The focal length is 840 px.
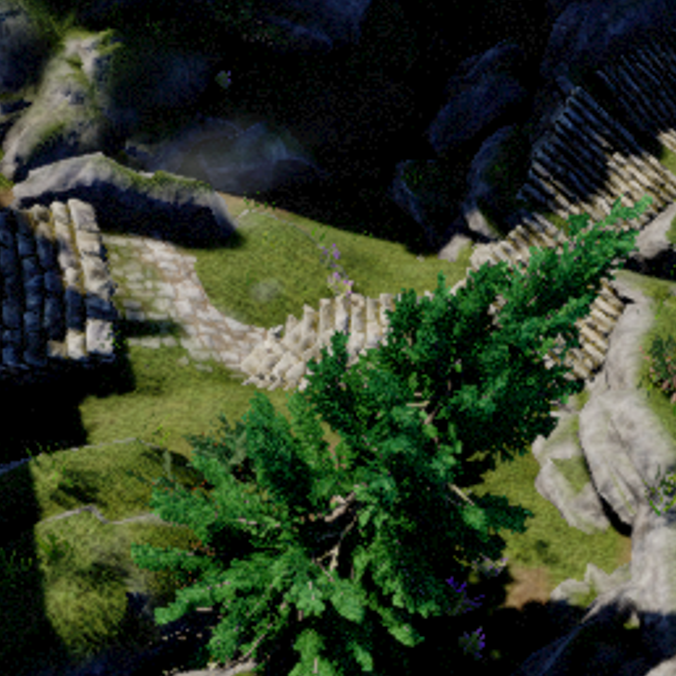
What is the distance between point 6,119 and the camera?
22.3 metres

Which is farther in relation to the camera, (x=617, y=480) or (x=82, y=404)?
(x=82, y=404)

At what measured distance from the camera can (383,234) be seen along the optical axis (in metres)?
23.9

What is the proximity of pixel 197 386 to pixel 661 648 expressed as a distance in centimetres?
977

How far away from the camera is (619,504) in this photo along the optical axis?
13.4m

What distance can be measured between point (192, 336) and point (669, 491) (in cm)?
971

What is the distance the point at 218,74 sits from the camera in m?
24.6

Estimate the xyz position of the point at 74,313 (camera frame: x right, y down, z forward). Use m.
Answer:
(-4.48, -0.28, 16.76)

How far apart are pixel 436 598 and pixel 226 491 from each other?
354 cm

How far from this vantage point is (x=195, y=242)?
19.8 metres

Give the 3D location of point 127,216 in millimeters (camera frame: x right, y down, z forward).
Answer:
(-4018, -2286, 19076)

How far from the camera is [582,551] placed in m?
13.4

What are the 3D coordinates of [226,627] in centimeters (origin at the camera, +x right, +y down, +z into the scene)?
(-127, 346, 1008)

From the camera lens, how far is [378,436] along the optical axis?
29.6 feet

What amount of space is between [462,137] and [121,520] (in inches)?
676

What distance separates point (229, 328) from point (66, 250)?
3.18 m

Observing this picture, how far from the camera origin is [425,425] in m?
9.15

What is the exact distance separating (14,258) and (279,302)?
4.89 metres

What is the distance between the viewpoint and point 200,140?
24488mm
